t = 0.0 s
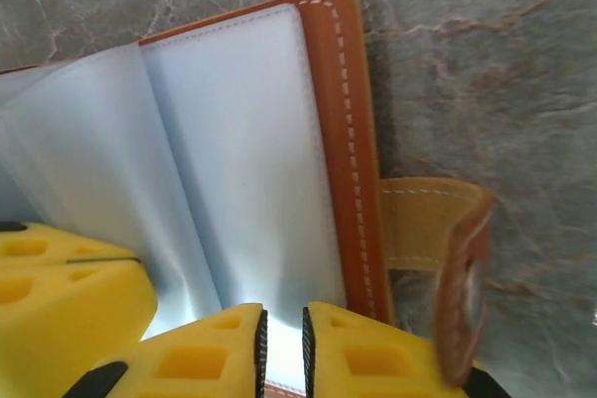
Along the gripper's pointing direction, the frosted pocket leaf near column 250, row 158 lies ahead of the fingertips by 15 mm.
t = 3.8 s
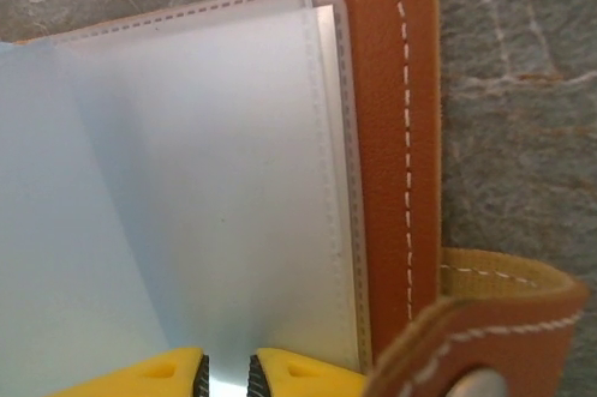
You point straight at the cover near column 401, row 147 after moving 25 mm right and 48 mm up.
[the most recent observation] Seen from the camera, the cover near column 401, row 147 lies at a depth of 70 mm.
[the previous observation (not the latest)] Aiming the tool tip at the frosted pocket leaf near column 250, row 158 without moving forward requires 8 mm left and 36 mm up.
